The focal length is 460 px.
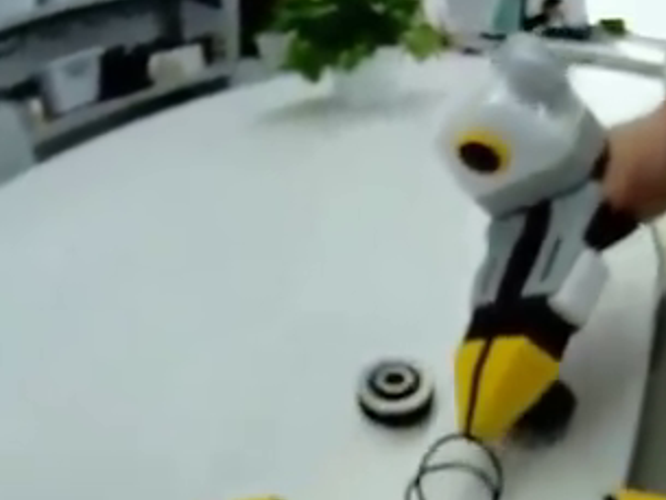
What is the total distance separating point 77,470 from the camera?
23.4cm

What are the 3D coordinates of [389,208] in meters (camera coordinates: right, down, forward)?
(0.059, -0.044, 0.487)

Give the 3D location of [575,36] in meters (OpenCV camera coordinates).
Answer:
(1.898, -1.841, 3.181)

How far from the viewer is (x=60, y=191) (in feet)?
2.378

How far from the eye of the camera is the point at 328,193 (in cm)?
54.1

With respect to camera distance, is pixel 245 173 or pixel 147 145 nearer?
pixel 245 173

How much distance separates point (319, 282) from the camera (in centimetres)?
37.8

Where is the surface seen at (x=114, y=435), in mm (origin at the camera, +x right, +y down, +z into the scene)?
(-146, 112, 258)

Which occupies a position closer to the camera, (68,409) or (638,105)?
(68,409)

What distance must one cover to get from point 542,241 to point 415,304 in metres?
0.130

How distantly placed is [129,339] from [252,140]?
51.2 cm

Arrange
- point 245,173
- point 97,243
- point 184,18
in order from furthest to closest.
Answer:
point 184,18
point 245,173
point 97,243

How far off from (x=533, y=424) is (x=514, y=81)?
0.577ft

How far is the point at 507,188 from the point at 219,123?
0.833 m

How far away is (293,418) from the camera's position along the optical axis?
25.9 cm

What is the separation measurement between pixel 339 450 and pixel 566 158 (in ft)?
0.625

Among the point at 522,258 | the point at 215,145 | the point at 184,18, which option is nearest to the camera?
the point at 522,258

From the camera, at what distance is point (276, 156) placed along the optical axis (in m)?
0.691

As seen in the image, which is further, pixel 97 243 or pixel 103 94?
pixel 103 94

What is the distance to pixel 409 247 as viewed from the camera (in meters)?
0.412

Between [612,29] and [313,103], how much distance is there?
359.3cm

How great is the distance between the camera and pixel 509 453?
215mm

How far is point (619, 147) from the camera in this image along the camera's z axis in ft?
0.732
